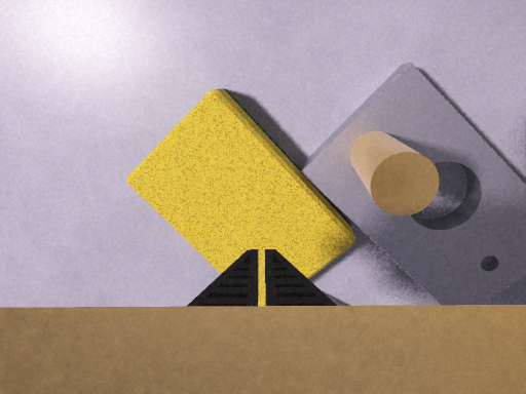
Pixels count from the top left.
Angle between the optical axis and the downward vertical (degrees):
18°
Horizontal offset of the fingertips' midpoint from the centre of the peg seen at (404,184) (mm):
50 millimetres
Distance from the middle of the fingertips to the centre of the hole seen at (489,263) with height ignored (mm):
120 millimetres
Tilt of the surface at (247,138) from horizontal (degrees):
1°
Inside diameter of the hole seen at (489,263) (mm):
9 millimetres
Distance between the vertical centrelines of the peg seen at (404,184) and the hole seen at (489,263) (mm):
87 millimetres
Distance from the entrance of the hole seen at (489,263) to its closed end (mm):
6 millimetres
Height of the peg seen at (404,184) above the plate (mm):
57 millimetres
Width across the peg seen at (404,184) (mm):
24 millimetres
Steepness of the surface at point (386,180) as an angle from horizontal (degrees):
0°
